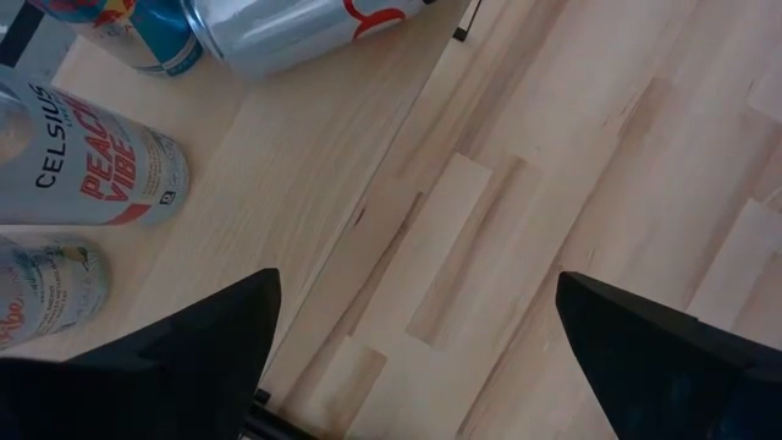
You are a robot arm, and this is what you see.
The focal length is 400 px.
If you flipped this picture across its vertical axis, on which side of the silver-topped can at (264,34) would the blue-topped can at (139,28) be: left or right? -> right
Moving sideways at a steady speed, the silver-topped can at (264,34) would exit the picture slowest by heading which way, right or left? -> right
To approach the blue-topped can at (139,28) from its side facing away from the gripper, should you come in from the left or right, in the camera's view? -> left
